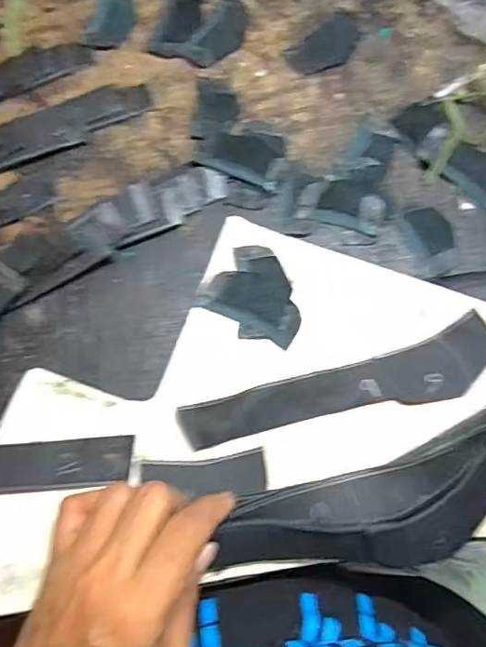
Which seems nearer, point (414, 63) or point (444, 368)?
point (444, 368)

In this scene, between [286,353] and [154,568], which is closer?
[154,568]

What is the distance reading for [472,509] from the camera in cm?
28.5

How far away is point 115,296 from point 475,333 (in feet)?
0.766

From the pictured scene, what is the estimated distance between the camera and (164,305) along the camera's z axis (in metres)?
0.361

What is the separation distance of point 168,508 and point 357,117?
1.008 feet

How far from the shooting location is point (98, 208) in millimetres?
363

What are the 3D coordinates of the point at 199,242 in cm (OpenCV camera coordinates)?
(-3.0, -5.7, 37.0)

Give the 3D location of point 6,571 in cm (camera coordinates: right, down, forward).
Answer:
(-12.7, 13.3, 29.0)

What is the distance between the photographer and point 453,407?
31.8cm

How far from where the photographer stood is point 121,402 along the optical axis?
31.4 cm

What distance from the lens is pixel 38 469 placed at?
0.308 m

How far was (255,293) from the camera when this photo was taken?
331mm

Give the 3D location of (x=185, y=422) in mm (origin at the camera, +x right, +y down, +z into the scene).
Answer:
(-33, 57, 305)

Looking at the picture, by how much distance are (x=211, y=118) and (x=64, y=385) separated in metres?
0.222

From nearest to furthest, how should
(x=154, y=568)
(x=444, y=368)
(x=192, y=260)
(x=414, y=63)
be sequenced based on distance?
(x=154, y=568) → (x=444, y=368) → (x=192, y=260) → (x=414, y=63)

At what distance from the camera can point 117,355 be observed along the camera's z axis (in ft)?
1.150

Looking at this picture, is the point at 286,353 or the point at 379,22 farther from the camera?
the point at 379,22

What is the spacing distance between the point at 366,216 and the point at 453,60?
15.6 cm

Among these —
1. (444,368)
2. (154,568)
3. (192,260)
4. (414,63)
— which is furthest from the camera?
(414,63)

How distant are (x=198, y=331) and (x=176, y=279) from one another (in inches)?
2.28

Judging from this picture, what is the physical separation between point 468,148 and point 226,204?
0.183m

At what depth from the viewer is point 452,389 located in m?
0.315
